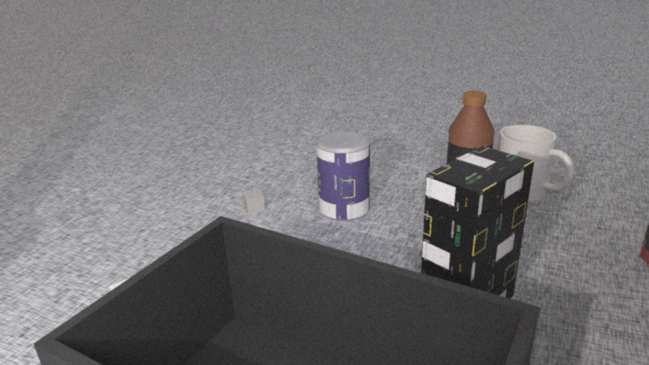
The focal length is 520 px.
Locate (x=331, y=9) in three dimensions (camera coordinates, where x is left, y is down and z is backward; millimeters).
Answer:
(-35, -872, -2631)

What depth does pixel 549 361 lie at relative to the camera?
48.9 cm

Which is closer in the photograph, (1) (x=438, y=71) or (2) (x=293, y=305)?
(2) (x=293, y=305)

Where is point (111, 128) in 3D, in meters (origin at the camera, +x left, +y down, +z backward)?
(0.459, -0.116, -1.124)

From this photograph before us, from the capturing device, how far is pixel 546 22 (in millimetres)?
2104

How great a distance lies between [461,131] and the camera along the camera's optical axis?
70.5cm

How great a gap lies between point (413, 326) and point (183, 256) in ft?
0.691

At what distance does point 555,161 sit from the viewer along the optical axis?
894 mm

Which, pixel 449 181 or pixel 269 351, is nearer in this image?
pixel 449 181

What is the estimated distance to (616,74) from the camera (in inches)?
53.79

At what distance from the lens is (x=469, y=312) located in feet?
1.314

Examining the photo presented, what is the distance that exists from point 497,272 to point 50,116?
109.6 cm

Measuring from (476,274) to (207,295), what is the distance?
0.259m

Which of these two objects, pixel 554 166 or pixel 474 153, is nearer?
pixel 474 153

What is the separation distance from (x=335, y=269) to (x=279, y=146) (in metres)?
0.570

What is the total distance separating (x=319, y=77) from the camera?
4.739ft

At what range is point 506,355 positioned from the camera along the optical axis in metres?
0.399

